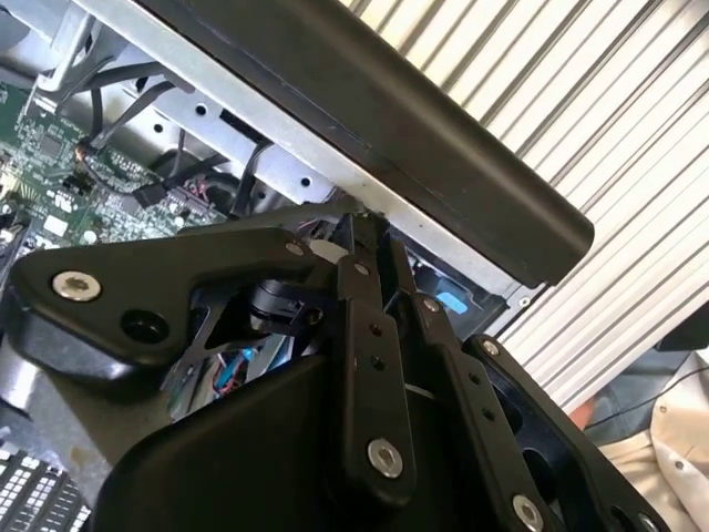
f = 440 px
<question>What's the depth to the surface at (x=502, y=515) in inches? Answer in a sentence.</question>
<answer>In camera coordinates, the surface at (x=502, y=515) has a depth of 2.5 in.</answer>
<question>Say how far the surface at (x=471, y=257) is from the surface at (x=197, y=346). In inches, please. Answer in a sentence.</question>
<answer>The distance separating the surface at (x=471, y=257) and the surface at (x=197, y=346) is roughly 4.8 in.</answer>
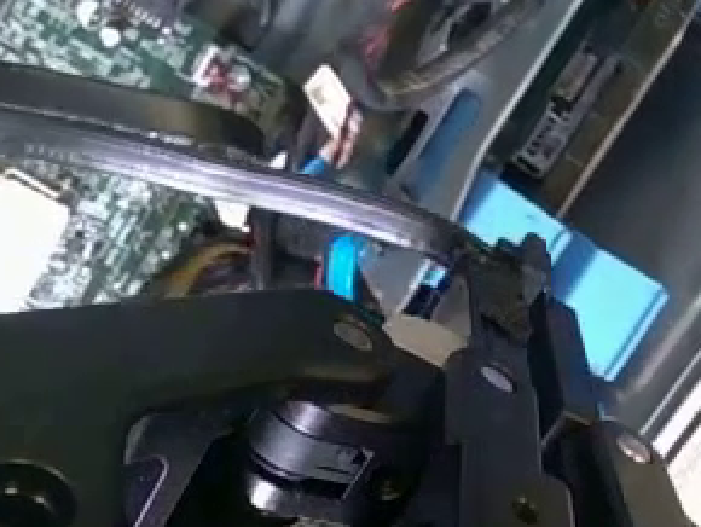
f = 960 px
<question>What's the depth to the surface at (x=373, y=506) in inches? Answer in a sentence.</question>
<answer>In camera coordinates, the surface at (x=373, y=506) has a depth of 4.3 in.</answer>
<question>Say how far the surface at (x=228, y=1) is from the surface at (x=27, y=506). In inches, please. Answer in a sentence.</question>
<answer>The distance separating the surface at (x=228, y=1) and the surface at (x=27, y=506) is roughly 10.4 in.</answer>
